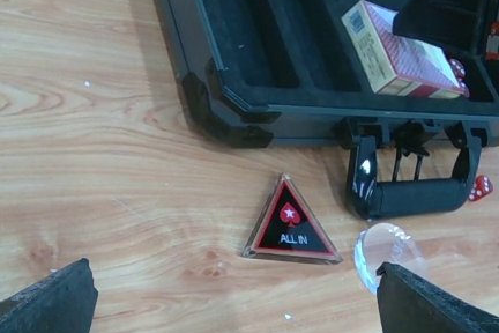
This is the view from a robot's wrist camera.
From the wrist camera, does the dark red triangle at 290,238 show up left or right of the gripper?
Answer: right
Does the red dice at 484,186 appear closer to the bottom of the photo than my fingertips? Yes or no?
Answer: no
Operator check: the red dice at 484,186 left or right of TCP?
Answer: right
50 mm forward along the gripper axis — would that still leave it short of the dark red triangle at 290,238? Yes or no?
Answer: yes
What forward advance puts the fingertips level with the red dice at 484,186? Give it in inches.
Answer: 8.0
